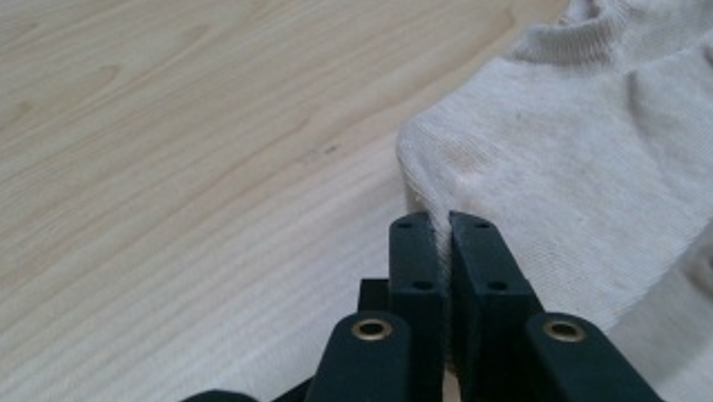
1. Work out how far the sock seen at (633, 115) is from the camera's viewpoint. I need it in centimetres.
14.2 cm
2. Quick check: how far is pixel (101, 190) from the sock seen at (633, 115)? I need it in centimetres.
19.8 cm
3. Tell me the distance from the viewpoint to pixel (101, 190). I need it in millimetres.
204 mm
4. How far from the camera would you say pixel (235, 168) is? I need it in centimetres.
20.7 cm
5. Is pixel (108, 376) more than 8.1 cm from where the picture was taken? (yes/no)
yes
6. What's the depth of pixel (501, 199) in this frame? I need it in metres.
0.122 m
